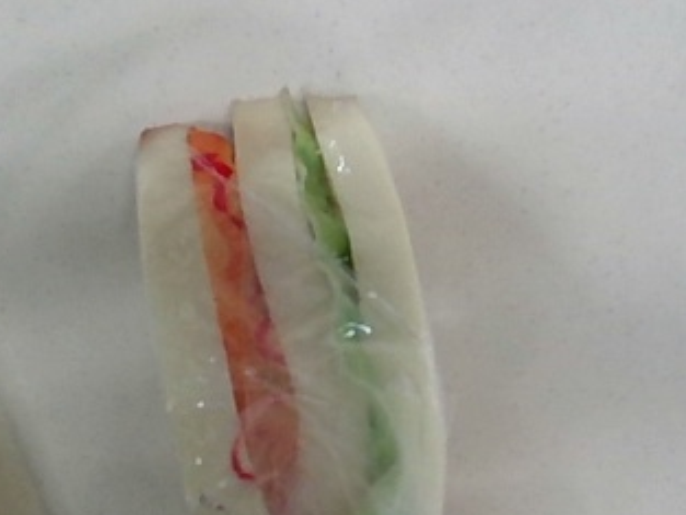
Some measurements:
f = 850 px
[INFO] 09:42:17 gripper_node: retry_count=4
How much distance lies between the point at (382, 382) and the point at (551, 224), point to point, in centimetres? No need to be exact.
Answer:
8 cm
Find the distance between the point at (141, 474) and the point at (667, 314). Report lengths in centimetres. No need to be exact.
Answer:
14 cm
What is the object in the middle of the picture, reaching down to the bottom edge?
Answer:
It is a sandwich wrapped in clear plastic, with white bread and colourful fillings.
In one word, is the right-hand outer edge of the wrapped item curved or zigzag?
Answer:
Curved
How far is the sandwich seen at (288, 421) from me, looking through this camera, in centimetres? No need to be exact.
Answer:
13 cm
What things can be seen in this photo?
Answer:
A layered sandwich in clear plastic wrap lies on a pale speckled surface.
Roughly how far is the sandwich seen at (288, 421) from the point at (145, 386) in the actual scene, in centimetres? No need to be exact.
Answer:
10 cm
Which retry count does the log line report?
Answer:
The log line reports a retry count of 4.
